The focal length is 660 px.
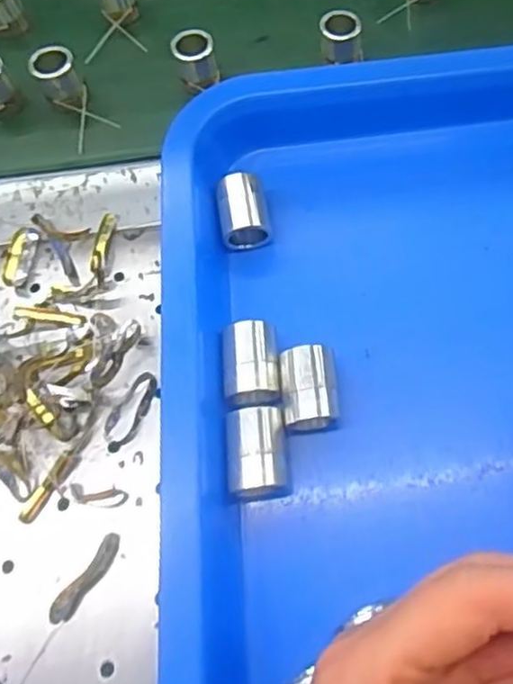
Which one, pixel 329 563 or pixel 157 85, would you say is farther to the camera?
pixel 157 85

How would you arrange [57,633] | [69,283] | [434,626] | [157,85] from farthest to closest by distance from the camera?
[157,85], [69,283], [57,633], [434,626]

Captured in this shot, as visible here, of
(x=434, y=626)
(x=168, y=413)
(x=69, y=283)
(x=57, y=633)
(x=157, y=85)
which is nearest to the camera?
(x=434, y=626)

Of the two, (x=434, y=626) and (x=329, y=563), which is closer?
(x=434, y=626)

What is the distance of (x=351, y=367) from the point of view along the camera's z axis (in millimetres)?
297

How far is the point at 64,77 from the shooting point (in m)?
0.373

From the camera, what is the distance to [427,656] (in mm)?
180

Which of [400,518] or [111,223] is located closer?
[400,518]

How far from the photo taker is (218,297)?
302 millimetres

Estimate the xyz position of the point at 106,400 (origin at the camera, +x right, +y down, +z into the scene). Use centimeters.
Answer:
(-6.3, 2.2, 31.5)

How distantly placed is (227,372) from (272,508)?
5.6cm

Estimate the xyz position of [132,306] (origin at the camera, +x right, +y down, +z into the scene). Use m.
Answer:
(-0.057, -0.020, 0.331)

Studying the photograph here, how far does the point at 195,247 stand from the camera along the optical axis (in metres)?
0.293

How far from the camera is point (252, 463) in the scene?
272mm

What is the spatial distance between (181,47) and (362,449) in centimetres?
23.5

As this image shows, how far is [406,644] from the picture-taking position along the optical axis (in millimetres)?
180

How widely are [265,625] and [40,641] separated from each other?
0.086m

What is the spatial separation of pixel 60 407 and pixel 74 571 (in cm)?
6.4

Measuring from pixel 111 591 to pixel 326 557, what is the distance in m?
0.085

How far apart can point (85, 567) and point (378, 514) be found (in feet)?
0.389

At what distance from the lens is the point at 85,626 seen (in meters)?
0.294

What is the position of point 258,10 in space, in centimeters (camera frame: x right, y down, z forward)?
(0.0, -21.4, 40.0)

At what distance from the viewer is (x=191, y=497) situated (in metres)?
0.260
